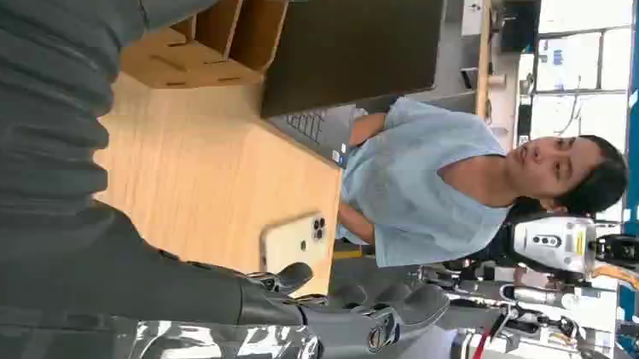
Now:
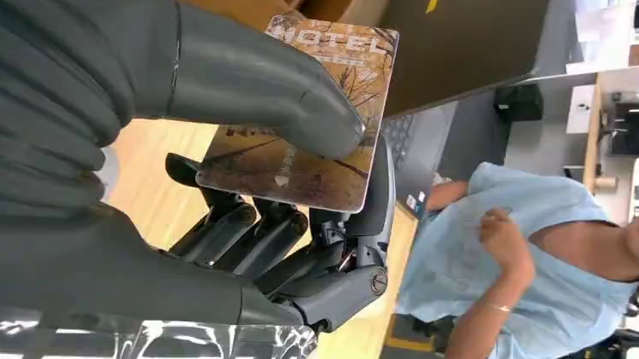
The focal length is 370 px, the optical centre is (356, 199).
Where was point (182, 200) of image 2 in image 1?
[148, 229]
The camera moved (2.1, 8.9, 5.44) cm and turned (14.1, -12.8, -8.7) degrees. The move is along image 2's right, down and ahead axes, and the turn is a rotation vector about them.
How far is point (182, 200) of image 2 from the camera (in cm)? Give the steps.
In image 1: (148, 229)
Lens distortion: small
Without the rotation = (148, 229) rotated by (-14.1, 12.8, 8.7) degrees = (232, 292)
Disparity in y = 292 - 200 = 92 px
Pixels from centre = 292 - 199 = 93 px
Depth = (focal length * move down - pixels from centre * move ahead) / disparity = (370 * 8.9 - 93 * 5.44) / 92 = (3293 - 505.92) / 92 = 2787.08 / 92 = 30.3 cm
